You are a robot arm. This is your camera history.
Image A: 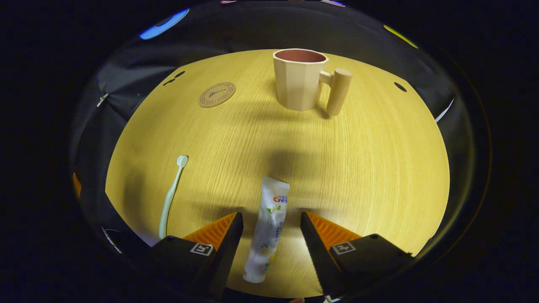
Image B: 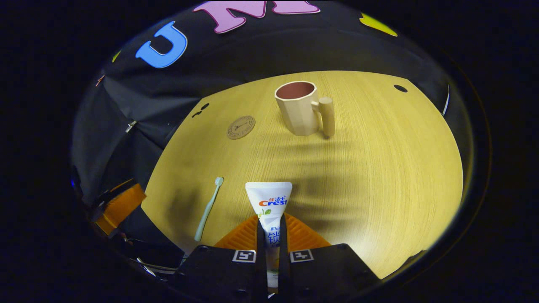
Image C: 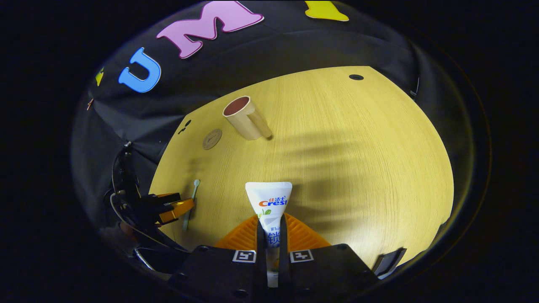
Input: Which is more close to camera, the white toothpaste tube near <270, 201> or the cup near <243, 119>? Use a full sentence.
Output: From the camera's viewpoint, the closer of the white toothpaste tube near <270, 201> and the cup near <243, 119> is the white toothpaste tube.
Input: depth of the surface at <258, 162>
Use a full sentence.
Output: In camera coordinates, the surface at <258, 162> has a depth of 30.5 centimetres.
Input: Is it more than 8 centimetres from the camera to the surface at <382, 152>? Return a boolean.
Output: true
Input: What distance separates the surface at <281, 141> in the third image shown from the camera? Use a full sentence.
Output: Along the camera's viewing axis, the surface at <281, 141> in the third image shown is 30.6 centimetres out.
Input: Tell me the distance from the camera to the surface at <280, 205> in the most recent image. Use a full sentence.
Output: The picture puts the surface at <280, 205> in the most recent image at a depth of 11.9 centimetres.
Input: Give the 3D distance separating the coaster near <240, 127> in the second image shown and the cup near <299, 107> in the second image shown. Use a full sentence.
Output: The distance from the coaster near <240, 127> in the second image shown to the cup near <299, 107> in the second image shown is 20.9 centimetres.
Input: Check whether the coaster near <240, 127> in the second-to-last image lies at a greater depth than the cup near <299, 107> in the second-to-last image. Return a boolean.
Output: true
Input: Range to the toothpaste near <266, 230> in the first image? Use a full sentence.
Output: From the lens, the toothpaste near <266, 230> in the first image is about 13.5 centimetres away.
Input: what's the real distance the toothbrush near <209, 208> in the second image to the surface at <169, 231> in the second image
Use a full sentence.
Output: As the crow flies, the toothbrush near <209, 208> in the second image to the surface at <169, 231> in the second image is 20.3 centimetres.
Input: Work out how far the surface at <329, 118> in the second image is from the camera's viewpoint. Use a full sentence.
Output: The distance from the camera to the surface at <329, 118> in the second image is 19.7 centimetres.
